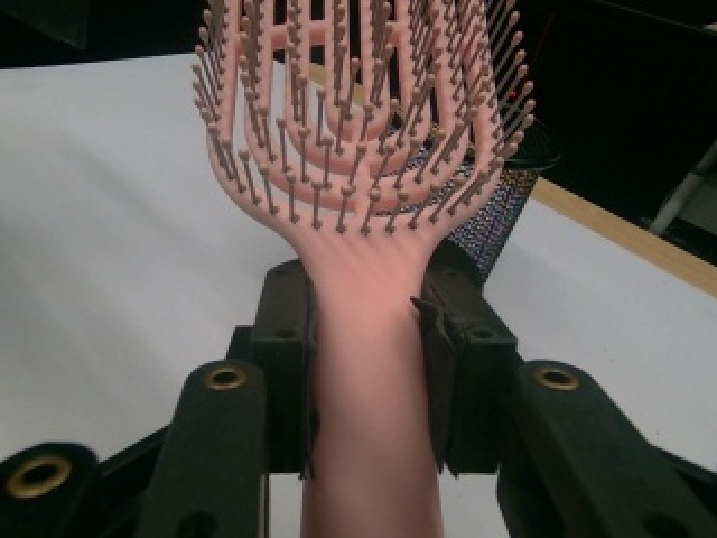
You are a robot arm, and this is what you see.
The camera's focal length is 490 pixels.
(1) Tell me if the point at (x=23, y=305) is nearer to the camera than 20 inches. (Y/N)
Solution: Y
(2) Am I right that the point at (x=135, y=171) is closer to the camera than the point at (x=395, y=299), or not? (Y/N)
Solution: N
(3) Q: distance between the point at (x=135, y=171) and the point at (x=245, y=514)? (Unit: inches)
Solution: 12.6
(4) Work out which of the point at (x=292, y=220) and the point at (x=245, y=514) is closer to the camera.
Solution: point at (x=245, y=514)
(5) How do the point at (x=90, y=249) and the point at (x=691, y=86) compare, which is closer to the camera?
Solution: point at (x=90, y=249)
